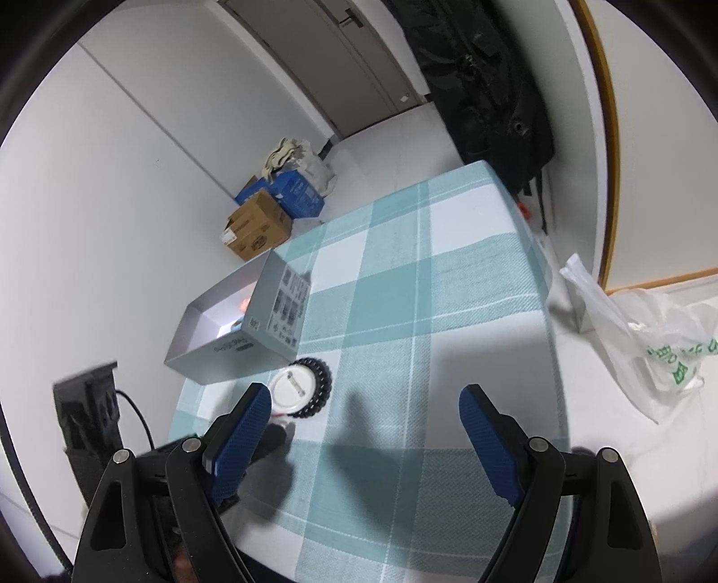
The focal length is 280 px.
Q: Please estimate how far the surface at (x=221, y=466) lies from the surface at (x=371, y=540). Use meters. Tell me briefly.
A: Estimated: 0.109 m.
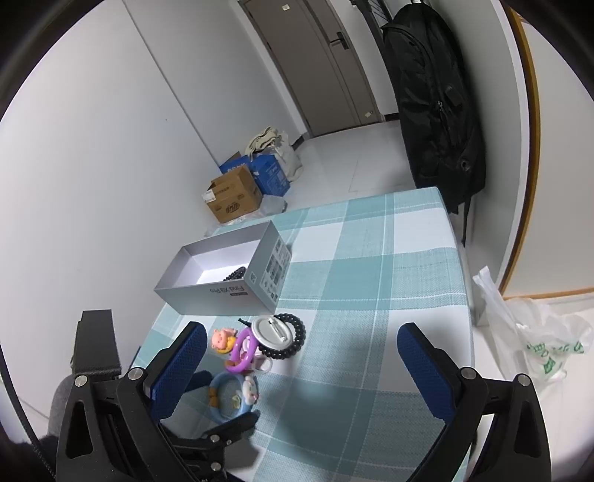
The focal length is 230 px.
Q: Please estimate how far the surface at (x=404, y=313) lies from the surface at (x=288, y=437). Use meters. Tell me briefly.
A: Estimated: 0.144 m.
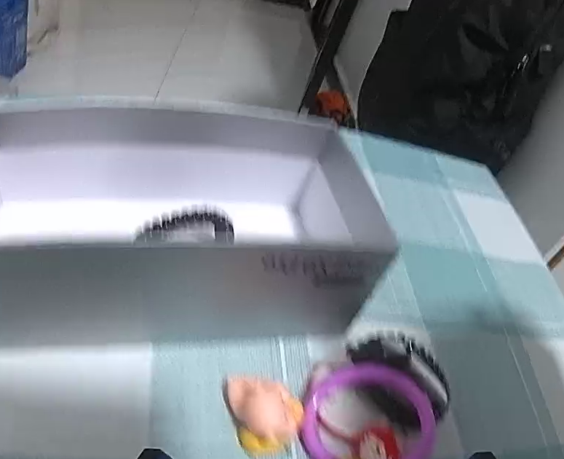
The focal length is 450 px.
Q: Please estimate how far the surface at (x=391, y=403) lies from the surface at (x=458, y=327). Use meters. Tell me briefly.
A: Estimated: 0.085 m.
